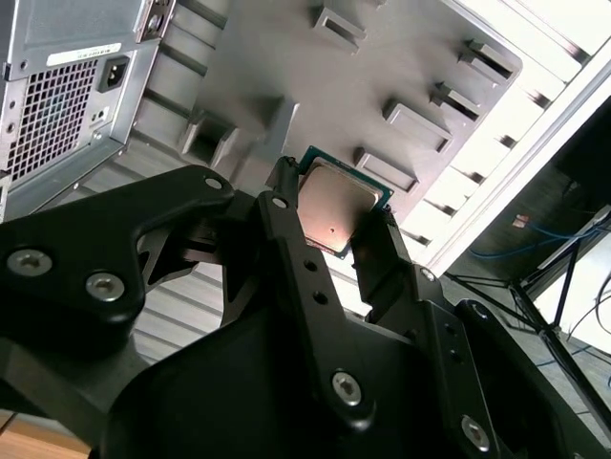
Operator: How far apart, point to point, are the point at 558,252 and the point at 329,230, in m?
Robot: 1.188
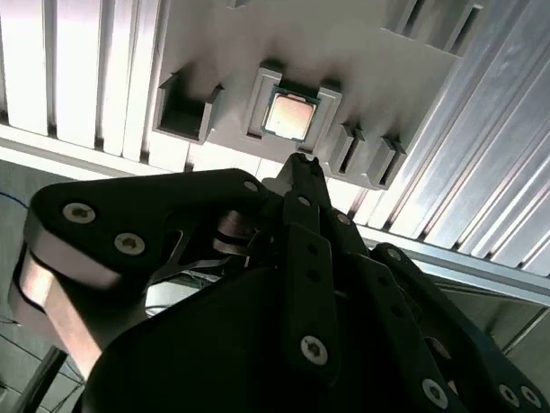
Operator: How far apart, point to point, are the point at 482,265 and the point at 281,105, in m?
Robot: 0.276
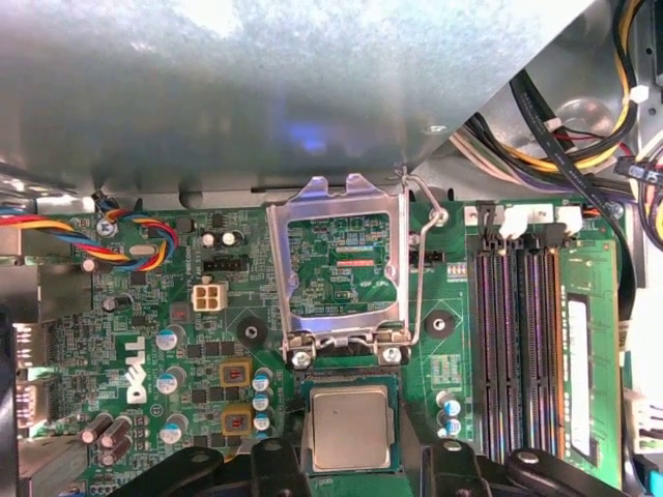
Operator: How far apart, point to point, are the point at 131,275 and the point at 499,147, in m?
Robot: 0.151
